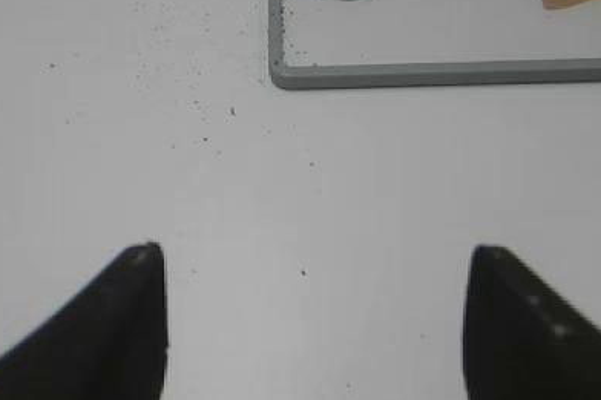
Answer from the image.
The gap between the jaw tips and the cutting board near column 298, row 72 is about twenty-nine centimetres.
